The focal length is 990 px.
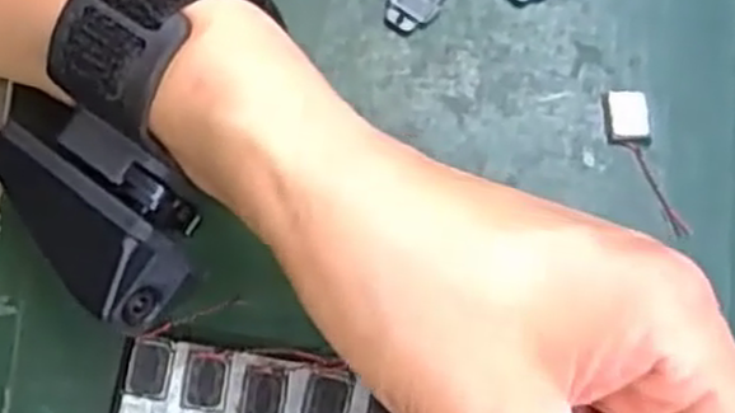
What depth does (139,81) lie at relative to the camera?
0.23 meters

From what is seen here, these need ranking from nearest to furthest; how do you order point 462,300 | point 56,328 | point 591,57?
point 462,300 → point 56,328 → point 591,57

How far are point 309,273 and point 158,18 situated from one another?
0.07 metres

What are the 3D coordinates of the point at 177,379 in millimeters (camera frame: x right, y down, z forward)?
(-56, 50, 290)

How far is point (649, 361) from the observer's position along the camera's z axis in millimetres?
205

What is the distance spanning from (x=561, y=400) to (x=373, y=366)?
0.04m

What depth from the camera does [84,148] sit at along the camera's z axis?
0.859ft

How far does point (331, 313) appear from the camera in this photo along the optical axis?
21.1 centimetres

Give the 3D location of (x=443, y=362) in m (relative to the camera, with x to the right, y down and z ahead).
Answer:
(0.015, 0.032, 0.203)

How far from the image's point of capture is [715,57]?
1.089ft

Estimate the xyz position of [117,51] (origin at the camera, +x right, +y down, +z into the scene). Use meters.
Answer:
(-0.060, -0.037, 0.237)

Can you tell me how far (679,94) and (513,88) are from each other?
0.06m

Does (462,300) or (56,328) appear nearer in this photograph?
(462,300)

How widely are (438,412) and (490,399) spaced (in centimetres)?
1.1

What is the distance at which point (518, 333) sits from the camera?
205 mm

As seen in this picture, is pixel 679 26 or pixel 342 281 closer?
pixel 342 281

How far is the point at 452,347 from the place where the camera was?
0.668ft

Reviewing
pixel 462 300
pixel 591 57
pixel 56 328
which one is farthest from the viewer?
pixel 591 57

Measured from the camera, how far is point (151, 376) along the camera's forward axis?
0.946 ft

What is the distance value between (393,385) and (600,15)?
0.18 meters

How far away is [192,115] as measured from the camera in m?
0.23

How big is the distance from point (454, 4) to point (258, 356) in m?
0.13
